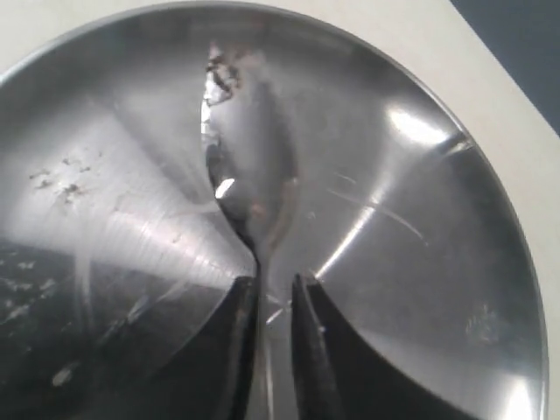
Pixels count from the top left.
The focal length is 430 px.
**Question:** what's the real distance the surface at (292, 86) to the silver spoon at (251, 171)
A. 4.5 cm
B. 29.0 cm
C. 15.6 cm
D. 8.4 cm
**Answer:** A

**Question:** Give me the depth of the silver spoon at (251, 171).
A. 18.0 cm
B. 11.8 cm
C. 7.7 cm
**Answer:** A

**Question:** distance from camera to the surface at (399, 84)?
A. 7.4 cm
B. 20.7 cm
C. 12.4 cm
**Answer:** B

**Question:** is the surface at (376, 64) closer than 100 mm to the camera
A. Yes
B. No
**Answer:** B

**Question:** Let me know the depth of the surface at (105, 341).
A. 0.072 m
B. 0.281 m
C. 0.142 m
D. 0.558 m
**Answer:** C

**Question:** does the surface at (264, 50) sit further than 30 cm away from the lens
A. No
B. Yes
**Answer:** A

